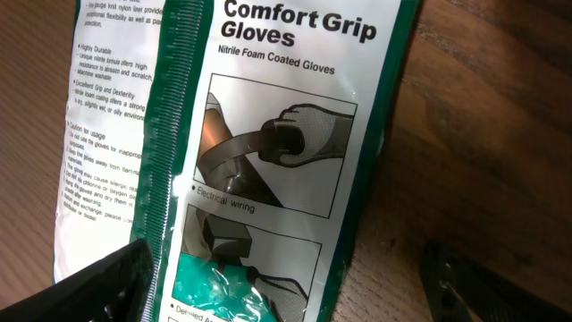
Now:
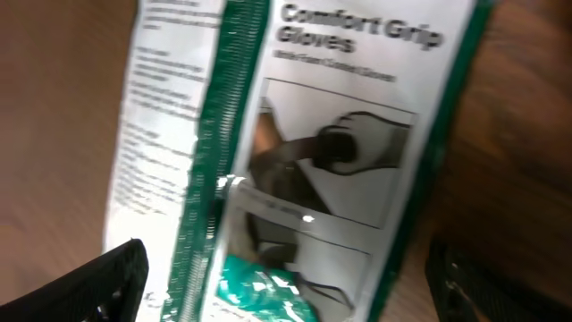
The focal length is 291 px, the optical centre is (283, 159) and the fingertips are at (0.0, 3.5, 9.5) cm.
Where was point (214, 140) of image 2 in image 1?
[162, 138]
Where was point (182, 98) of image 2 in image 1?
[128, 97]
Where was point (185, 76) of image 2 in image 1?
[129, 74]
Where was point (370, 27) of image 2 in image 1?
[308, 20]
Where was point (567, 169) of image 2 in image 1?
[494, 152]
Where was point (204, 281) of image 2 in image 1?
[160, 284]
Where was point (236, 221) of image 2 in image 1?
[188, 219]
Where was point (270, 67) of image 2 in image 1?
[215, 62]
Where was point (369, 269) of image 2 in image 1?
[320, 258]
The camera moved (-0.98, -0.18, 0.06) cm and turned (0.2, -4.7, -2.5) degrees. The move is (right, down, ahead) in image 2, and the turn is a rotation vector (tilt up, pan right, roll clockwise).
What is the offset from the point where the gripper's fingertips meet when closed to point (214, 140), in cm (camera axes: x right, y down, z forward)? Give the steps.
Match in image 1: (162, 138)
Lens distortion: small
Without the rotation = (162, 138) rotated by (-0.2, 4.7, 2.5) degrees = (190, 135)
Disparity in x = 190 − 214 = -24 px
Pixels from centre = 190 − 283 = -93 px
Depth = (focal length × move right − pixels from centre × move ahead) / disparity = (291 × (-0.98) − (-93) × 0.06) / (-24) = (-285.18 − (-5.58)) / (-24) = -279.6 / (-24) = 11.7 cm
Right of the camera = (x − centre x) × depth / focal length = (214 − 283) × 11.7 / 291 = -2.8 cm
Down from the camera = (y − centre y) × depth / focal length = (140 − 159) × 11.7 / 291 = -0.8 cm
From the fingertips = (right, down, depth) − fingertips = (-2.8, -0.8, 11.7) − (0.0, 3.5, 9.5) = (-2.8, -4.3, 2.2) cm
Between the fingers? no
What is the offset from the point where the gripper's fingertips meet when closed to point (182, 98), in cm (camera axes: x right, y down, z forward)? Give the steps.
Match in image 1: (128, 97)
Lens distortion: small
Without the rotation = (128, 97) rotated by (-0.2, 4.7, 2.5) degrees = (160, 94)
Disparity in x = 160 − 182 = -22 px
Pixels from centre = 160 − 283 = -123 px
Depth = (focal length × move right − pixels from centre × move ahead) / disparity = (291 × (-0.98) − (-123) × 0.06) / (-22) = (-285.18 − (-7.38)) / (-22) = -277.8 / (-22) = 12.6 cm
Right of the camera = (x − centre x) × depth / focal length = (182 − 283) × 12.6 / 291 = -4.4 cm
Down from the camera = (y − centre y) × depth / focal length = (98 − 159) × 12.6 / 291 = -2.6 cm
From the fingertips = (right, down, depth) − fingertips = (-4.4, -2.6, 12.6) − (0.0, 3.5, 9.5) = (-4.4, -6.1, 3.1) cm
Between the fingers? no
